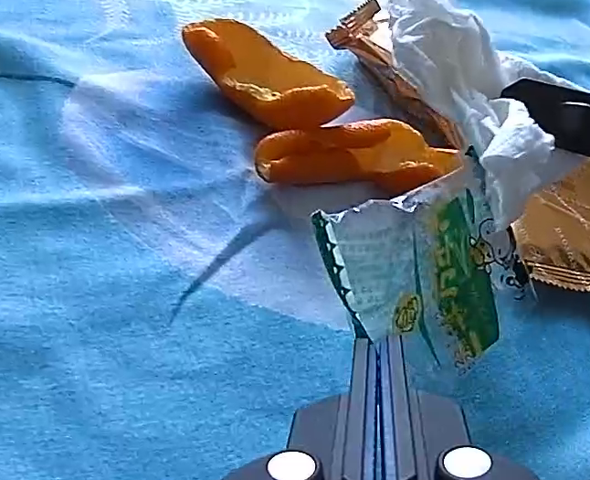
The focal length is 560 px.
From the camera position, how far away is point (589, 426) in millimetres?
166

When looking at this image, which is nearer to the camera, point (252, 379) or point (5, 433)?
point (5, 433)

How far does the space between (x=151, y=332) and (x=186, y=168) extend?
0.066 meters

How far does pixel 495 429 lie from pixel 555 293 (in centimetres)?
7.1

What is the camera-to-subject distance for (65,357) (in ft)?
0.451

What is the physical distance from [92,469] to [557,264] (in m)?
0.177

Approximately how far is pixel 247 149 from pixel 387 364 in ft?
0.384

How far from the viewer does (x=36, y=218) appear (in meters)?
0.161

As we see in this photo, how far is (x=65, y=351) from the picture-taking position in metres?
0.138

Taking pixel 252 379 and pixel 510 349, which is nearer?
pixel 252 379

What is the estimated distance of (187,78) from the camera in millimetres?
227

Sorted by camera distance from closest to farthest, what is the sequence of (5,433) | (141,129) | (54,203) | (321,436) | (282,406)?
(321,436), (5,433), (282,406), (54,203), (141,129)

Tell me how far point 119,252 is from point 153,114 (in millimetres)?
66

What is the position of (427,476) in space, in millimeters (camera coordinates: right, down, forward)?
(19, 36, 79)

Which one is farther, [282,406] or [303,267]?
[303,267]

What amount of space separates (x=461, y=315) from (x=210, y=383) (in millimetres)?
68

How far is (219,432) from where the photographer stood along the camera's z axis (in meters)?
0.137

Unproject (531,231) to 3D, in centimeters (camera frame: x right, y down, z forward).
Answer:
(9.2, -0.3, 20.8)

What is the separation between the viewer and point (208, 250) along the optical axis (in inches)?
6.82

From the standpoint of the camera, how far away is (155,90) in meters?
0.216

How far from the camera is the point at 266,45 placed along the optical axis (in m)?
0.220

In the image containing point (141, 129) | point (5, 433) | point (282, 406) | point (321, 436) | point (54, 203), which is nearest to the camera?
point (321, 436)

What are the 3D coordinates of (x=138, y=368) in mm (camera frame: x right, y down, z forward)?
(-42, 34, 142)
